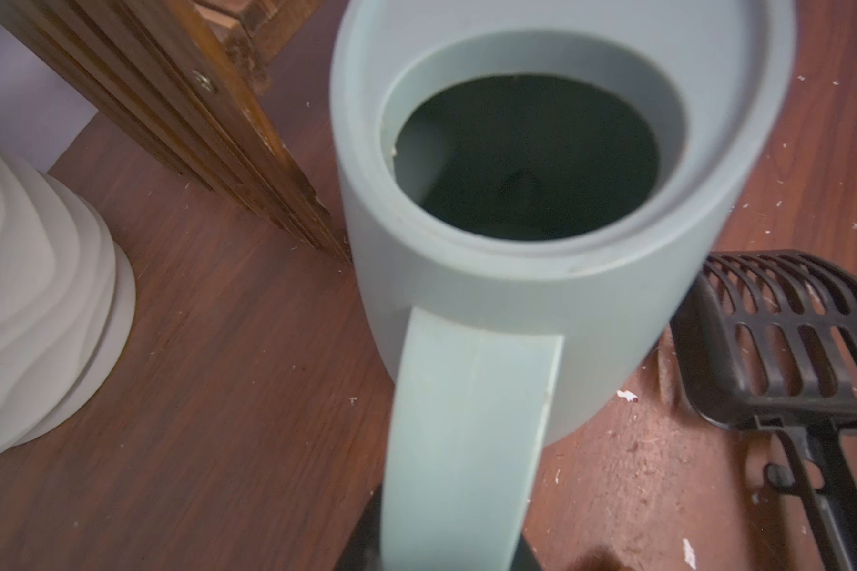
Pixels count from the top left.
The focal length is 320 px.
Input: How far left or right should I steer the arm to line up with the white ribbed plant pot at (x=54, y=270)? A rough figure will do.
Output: 22 cm to the left
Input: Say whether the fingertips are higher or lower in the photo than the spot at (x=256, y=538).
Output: higher
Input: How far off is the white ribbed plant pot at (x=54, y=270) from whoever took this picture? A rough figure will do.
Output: ~18 cm
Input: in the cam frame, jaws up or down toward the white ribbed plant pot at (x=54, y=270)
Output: up
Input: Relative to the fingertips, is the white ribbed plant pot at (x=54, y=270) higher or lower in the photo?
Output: higher
